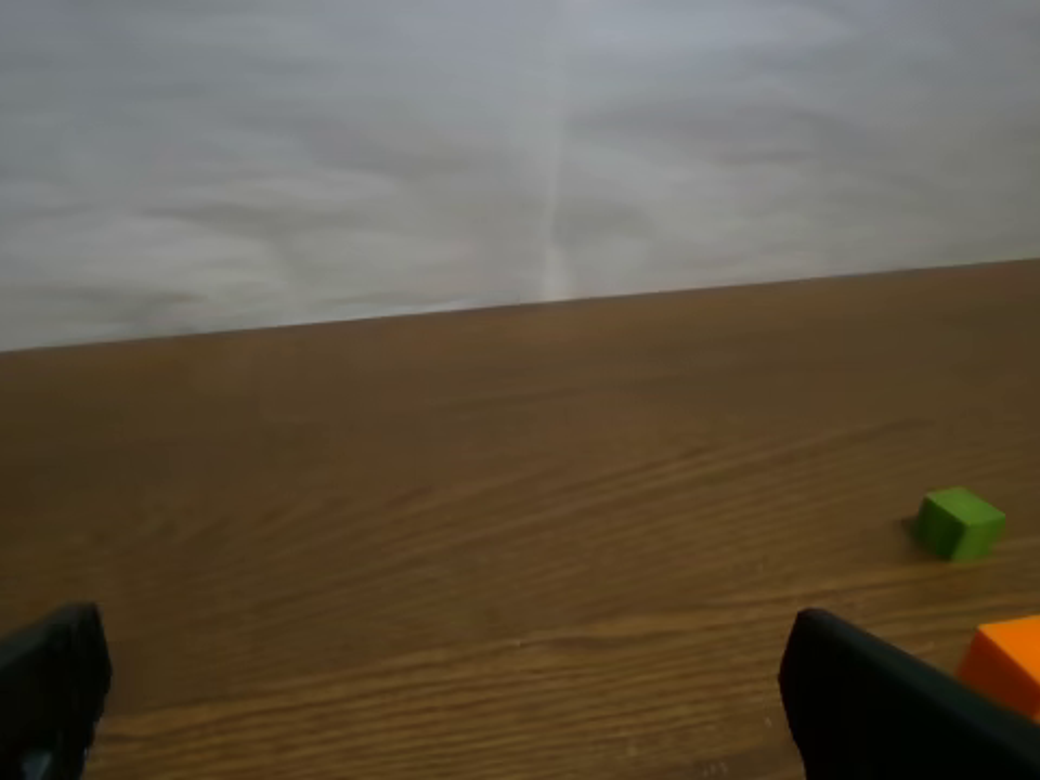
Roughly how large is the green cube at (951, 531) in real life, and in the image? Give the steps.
Actual size ≈ 3.8 cm
Edges: (938, 553), (975, 494)
Size in pixels = √((975 - 938)² + (553 - 494)²) = 70 px
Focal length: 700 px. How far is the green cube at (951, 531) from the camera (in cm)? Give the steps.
Distance from the camera = focal length · actual size / size in pixels = 700 · 3.8 / 70 = 38.0 cm
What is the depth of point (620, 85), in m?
0.60
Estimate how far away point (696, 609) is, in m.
0.33
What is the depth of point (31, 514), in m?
0.40
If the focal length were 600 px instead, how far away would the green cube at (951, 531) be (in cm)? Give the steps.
Distance from the camera = focal length · actual size / size in pixels = 600 · 3.8 / 70 = 32.6 cm
